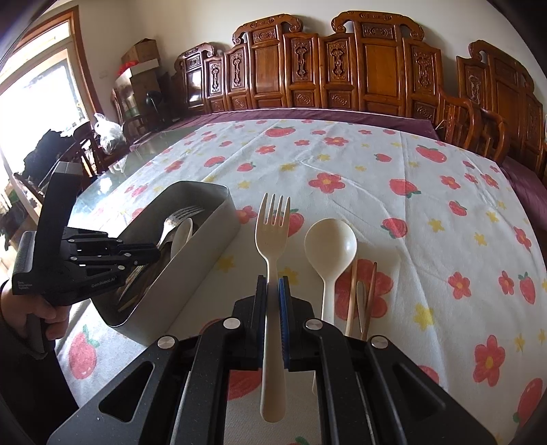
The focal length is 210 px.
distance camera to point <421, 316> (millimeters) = 151
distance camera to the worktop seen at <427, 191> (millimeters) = 267
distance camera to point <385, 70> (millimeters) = 746
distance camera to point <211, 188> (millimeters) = 270
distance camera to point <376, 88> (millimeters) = 832
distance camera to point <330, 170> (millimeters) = 339
